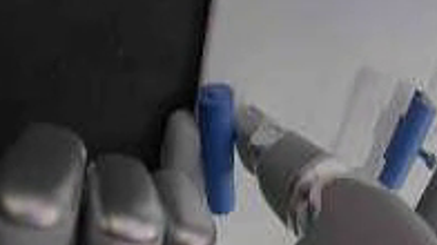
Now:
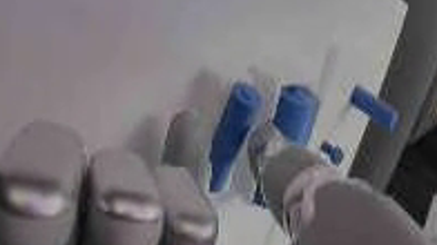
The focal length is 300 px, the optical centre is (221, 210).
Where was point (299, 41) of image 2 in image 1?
[419, 54]
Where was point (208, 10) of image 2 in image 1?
[374, 16]
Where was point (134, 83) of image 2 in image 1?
[326, 58]
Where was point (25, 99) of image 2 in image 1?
[264, 44]
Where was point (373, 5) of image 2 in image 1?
out of view
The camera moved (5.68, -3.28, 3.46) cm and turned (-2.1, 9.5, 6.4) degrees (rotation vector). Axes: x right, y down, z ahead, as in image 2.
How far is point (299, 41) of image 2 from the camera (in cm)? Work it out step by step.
In image 1: (419, 54)
Lens distortion: too large to triangulate
Depth ≈ 16.7 cm
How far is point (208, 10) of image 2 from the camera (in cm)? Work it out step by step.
In image 1: (374, 16)
Lens distortion: too large to triangulate
Depth ≈ 11.8 cm
